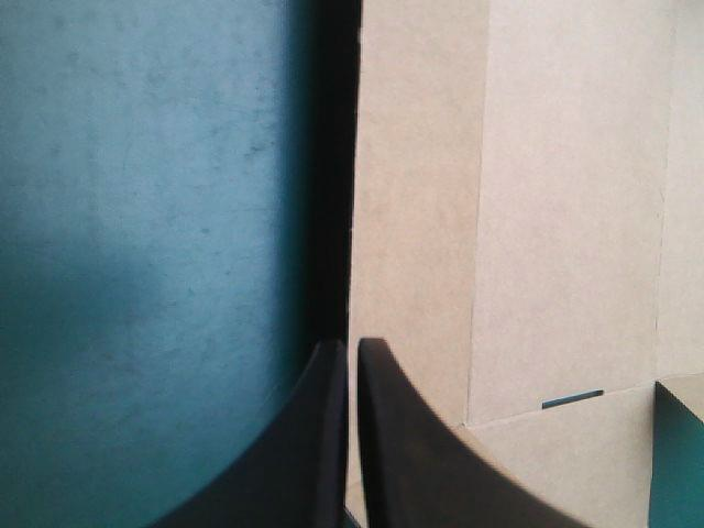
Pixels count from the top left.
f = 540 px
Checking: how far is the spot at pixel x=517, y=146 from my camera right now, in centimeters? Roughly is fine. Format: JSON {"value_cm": 29}
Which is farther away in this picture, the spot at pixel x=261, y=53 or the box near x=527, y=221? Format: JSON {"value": "box near x=527, y=221"}
